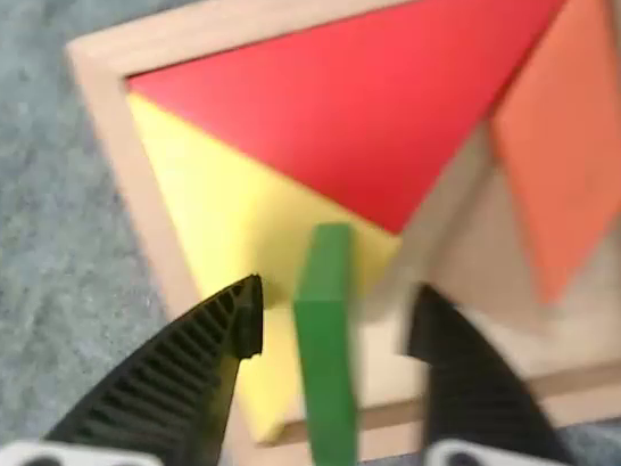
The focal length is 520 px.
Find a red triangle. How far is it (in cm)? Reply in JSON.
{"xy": [357, 106], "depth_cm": 11.8}
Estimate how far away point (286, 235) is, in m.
0.130
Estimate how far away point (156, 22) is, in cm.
11.6
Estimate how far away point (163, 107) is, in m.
0.122
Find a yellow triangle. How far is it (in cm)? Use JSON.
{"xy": [243, 220], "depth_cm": 13.0}
